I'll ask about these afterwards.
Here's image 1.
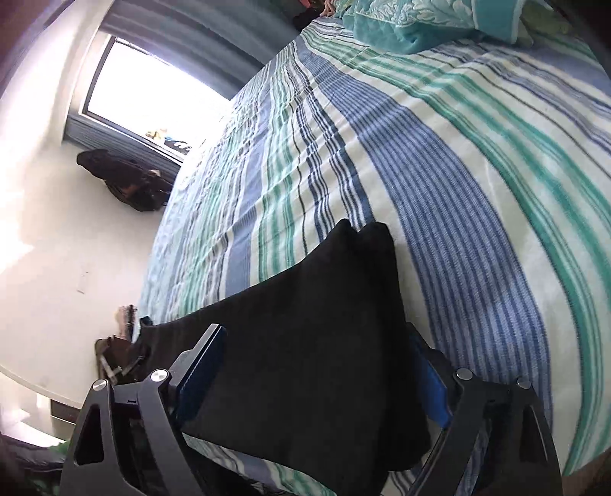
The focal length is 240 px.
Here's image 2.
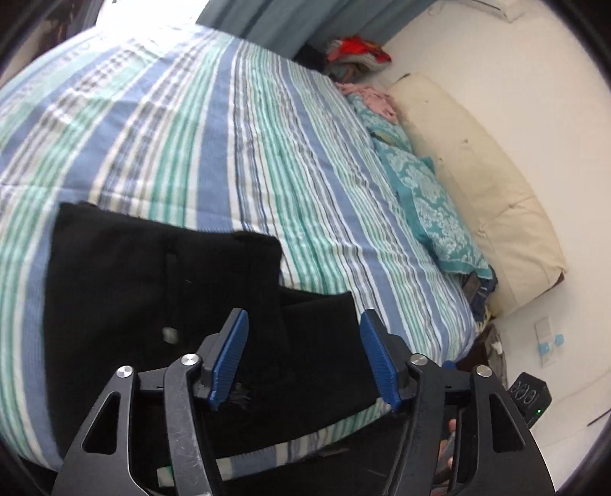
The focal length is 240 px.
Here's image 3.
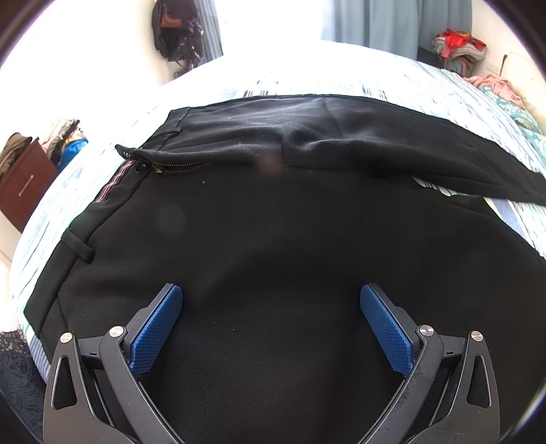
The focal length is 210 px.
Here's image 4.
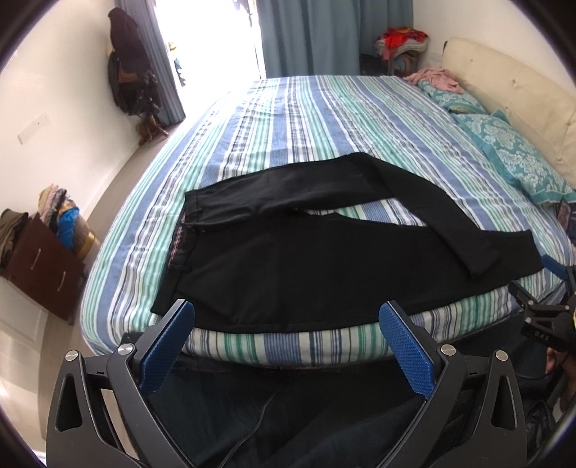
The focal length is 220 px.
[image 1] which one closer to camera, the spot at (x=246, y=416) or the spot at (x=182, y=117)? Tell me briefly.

The spot at (x=246, y=416).

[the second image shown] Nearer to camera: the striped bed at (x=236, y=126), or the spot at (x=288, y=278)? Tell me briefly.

It looks like the spot at (x=288, y=278) is nearer.

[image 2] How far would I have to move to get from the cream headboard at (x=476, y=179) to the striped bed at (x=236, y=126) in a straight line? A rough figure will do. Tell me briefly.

About 111 centimetres, straight-line.

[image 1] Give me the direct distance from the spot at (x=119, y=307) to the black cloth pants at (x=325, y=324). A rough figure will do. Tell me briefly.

232 centimetres

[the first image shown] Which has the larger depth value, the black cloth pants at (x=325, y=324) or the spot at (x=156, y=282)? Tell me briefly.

The spot at (x=156, y=282) is deeper.

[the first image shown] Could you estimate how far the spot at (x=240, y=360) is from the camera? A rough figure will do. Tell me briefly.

I'd estimate 17 centimetres.

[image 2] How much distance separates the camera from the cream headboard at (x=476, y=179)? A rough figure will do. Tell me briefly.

Approximately 90 centimetres.

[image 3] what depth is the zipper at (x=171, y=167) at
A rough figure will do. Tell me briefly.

16 centimetres from the camera.

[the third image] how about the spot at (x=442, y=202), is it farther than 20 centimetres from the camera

No.

